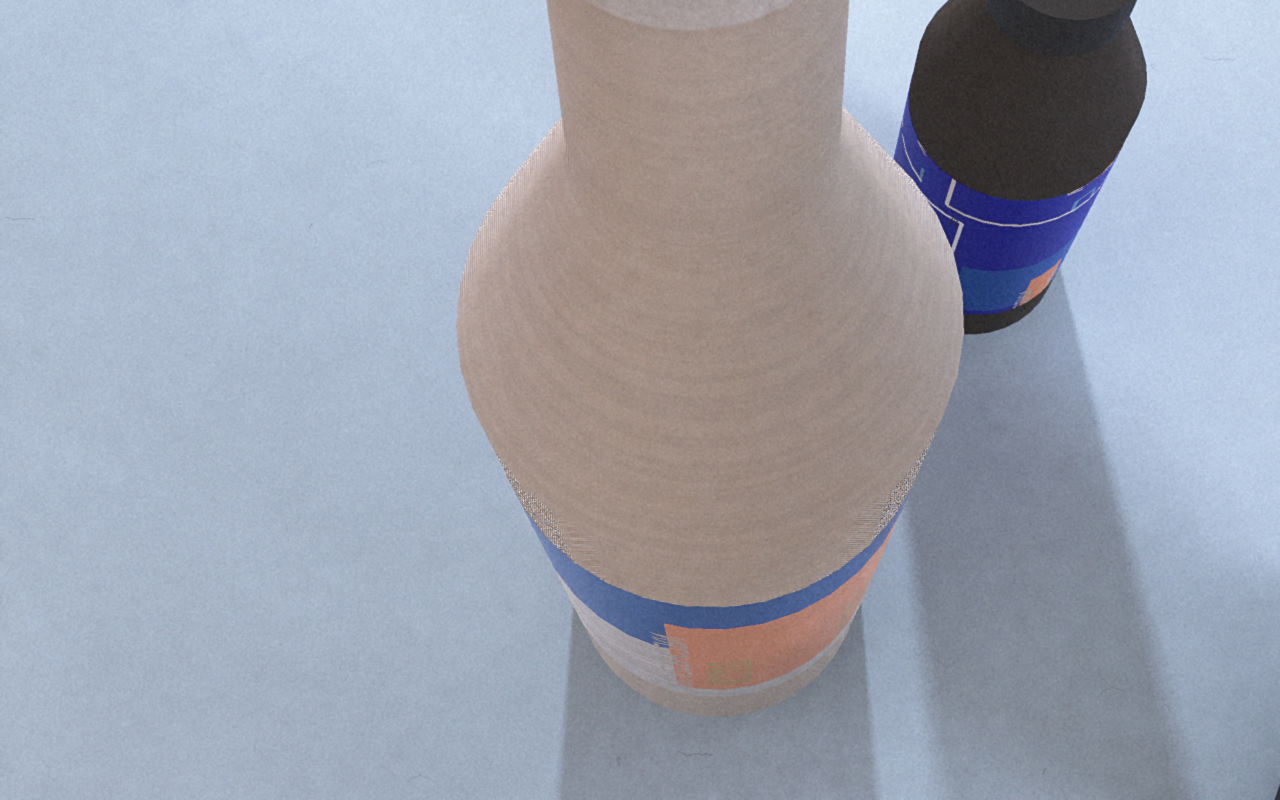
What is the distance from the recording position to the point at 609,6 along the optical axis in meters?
0.123

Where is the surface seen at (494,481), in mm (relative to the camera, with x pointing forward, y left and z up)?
(408, 40, -23)

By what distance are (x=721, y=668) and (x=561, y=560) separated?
0.203 feet

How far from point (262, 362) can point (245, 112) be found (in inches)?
3.26

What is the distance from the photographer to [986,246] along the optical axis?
360 millimetres

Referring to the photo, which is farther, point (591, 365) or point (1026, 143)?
point (1026, 143)

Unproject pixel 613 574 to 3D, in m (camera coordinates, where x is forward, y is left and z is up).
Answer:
(0.235, 0.004, -0.028)

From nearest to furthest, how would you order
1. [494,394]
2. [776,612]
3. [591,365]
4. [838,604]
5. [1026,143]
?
[591,365], [494,394], [776,612], [838,604], [1026,143]

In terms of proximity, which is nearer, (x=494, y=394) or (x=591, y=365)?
(x=591, y=365)

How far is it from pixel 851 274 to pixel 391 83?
0.990ft

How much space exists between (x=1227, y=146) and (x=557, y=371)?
307 mm

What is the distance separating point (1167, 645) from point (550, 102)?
23.4 centimetres

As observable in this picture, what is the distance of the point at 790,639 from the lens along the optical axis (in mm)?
289

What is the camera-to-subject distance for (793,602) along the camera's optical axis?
0.252 meters

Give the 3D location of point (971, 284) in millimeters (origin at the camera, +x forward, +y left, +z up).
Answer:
(382, -86, 30)

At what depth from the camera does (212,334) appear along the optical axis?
0.428 m

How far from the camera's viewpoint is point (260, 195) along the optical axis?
1.449ft

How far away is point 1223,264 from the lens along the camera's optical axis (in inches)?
16.43

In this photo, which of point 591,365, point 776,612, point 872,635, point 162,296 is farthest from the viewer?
point 162,296

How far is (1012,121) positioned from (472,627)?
0.191 metres

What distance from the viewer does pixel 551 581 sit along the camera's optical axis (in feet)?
1.307

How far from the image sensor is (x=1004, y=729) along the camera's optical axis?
1.244ft
